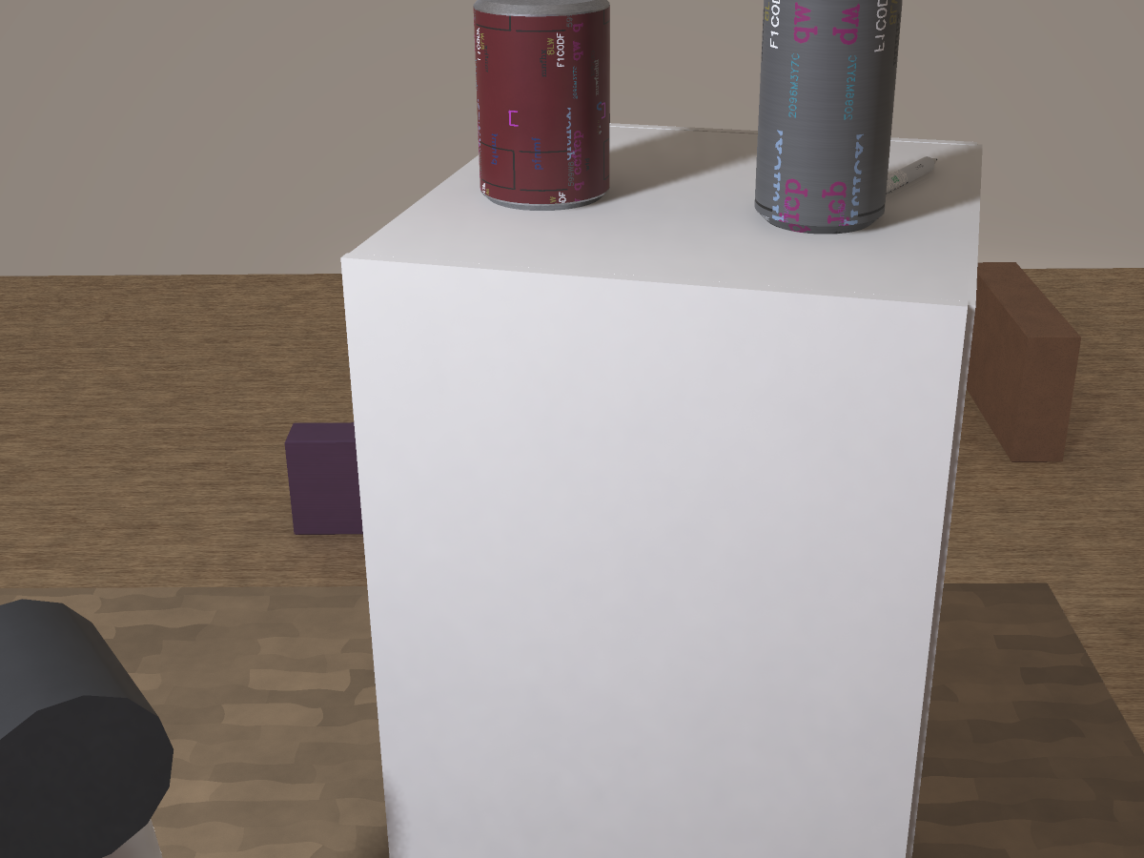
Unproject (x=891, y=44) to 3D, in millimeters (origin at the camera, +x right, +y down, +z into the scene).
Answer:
(159, -192, 712)

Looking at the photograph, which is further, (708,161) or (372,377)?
(708,161)

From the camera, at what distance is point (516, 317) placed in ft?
2.313

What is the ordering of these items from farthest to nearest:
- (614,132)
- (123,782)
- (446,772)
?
(614,132) → (446,772) → (123,782)

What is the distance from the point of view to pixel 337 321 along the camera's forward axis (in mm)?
4587

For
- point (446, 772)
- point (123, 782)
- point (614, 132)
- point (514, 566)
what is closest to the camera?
point (123, 782)

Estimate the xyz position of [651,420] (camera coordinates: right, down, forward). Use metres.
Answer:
(0.039, -0.004, 0.709)

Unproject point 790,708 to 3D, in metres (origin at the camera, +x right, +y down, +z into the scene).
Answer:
(0.116, 0.148, 0.757)

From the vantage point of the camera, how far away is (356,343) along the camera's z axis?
0.735 metres

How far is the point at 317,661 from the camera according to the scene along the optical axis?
1.362m

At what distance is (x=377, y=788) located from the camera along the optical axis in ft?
3.906

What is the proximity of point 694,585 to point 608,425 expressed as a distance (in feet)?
0.321

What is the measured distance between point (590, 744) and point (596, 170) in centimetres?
32.0

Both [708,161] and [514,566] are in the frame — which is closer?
[514,566]

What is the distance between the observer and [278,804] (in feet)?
3.853

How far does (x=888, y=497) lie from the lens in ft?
2.271

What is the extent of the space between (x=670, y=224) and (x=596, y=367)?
0.107 meters

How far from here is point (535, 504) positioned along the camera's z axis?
0.747 m

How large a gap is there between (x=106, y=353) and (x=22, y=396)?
0.354 meters

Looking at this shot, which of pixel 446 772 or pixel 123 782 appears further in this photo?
pixel 446 772

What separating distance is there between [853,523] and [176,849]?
0.680m

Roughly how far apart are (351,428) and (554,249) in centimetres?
259.1

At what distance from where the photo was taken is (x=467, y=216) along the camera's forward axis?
0.781m
